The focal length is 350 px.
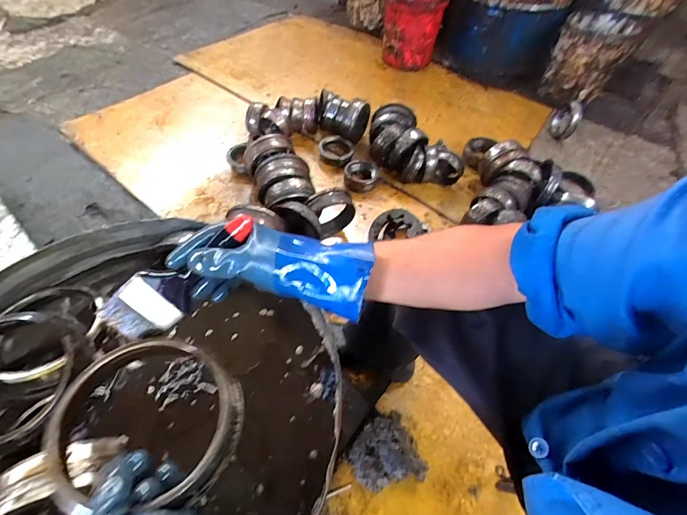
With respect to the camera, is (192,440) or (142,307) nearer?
(142,307)

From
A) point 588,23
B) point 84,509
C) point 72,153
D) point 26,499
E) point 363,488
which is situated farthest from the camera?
point 588,23

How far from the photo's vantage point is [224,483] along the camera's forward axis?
446 mm

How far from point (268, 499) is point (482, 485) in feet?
1.81

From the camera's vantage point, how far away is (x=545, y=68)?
1709 millimetres

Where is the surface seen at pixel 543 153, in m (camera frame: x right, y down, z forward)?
(0.895, -0.471, 1.575)

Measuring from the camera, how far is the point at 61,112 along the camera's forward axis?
58.15 inches

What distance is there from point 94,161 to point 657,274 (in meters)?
1.64

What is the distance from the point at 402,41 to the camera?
2.07m

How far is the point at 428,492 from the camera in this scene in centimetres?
76.1

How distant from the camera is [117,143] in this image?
139.6 cm

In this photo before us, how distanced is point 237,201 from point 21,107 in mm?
1125

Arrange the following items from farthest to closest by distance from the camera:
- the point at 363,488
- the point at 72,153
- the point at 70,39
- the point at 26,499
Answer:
the point at 70,39 > the point at 72,153 > the point at 363,488 > the point at 26,499

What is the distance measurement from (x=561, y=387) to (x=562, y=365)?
0.03 metres

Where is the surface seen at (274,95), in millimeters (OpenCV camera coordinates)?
(-362, -843, 1790)

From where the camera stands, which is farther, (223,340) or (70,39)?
(70,39)

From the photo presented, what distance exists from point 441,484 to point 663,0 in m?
2.12

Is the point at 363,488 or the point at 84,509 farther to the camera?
the point at 363,488

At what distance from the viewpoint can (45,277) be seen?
565 millimetres

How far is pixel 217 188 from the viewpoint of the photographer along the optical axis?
1292mm

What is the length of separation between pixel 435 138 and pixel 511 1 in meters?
0.75

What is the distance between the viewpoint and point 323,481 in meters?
0.46

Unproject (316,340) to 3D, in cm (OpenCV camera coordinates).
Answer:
(-4.4, 13.3, 56.8)
